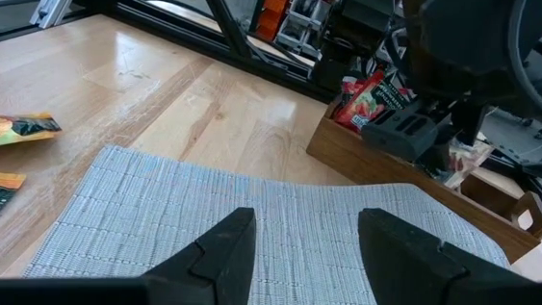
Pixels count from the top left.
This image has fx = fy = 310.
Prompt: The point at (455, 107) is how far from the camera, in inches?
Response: Looks like 11.4 inches.

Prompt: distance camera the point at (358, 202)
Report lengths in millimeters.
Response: Looks like 319 millimeters.

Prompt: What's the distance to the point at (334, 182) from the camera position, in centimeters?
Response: That's 33.6 centimeters.

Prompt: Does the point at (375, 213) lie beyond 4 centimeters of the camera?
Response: yes

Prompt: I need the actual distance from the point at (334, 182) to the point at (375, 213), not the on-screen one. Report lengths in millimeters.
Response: 244 millimeters

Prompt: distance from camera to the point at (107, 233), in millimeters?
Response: 202 millimeters, roughly.

